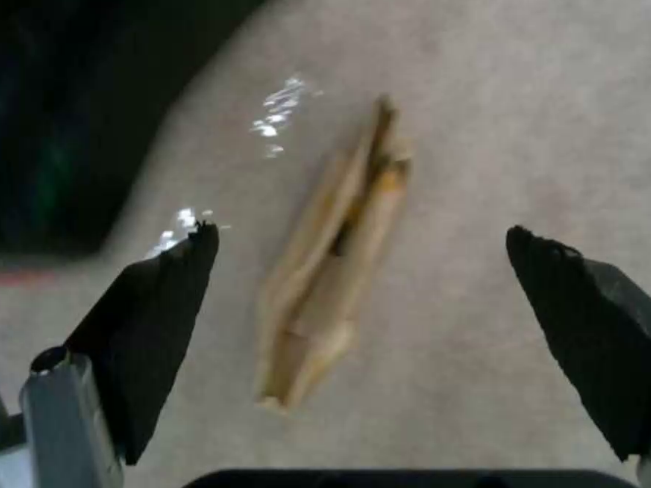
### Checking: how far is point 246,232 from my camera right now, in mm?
Roughly 322 mm.

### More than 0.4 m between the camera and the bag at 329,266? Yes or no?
No.

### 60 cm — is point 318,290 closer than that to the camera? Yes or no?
Yes.

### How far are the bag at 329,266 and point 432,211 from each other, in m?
That's roughly 0.112 m.

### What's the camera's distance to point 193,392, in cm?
It's 29.4 cm away.

